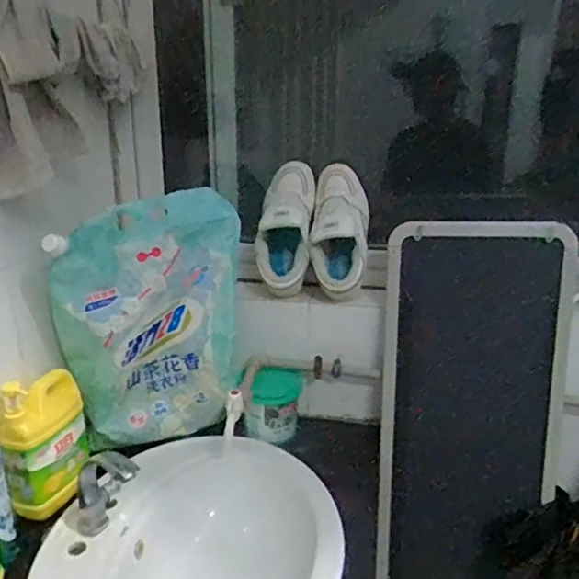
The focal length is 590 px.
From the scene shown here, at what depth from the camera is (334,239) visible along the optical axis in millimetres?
1112

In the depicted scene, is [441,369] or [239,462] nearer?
[239,462]

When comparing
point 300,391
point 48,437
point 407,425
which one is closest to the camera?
point 48,437

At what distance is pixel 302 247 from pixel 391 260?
174 millimetres

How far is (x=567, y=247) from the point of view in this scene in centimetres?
107.2

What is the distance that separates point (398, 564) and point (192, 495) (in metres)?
0.634

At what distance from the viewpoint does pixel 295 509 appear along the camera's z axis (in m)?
1.036

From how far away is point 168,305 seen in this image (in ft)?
3.648

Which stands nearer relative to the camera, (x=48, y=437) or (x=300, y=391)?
(x=48, y=437)

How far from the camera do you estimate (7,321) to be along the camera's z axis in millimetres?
947

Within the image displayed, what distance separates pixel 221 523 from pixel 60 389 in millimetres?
368

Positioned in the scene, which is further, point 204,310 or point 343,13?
point 204,310

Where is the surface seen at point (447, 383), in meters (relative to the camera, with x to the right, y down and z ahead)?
(0.348, 0.208, 1.304)

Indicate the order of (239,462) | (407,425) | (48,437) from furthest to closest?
1. (407,425)
2. (239,462)
3. (48,437)

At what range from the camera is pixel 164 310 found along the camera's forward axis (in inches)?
43.67

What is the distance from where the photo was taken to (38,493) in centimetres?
95.3

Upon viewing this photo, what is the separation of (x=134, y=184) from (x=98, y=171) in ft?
0.279

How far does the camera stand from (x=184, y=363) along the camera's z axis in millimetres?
1173

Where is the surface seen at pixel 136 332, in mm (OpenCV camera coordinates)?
(-281, 78, 1085)

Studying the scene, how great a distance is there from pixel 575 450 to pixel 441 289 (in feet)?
1.339

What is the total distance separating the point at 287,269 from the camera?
1194mm

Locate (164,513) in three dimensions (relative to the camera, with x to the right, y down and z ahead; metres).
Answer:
(-0.225, 0.405, 1.070)

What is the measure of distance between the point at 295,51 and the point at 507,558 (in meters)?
1.165
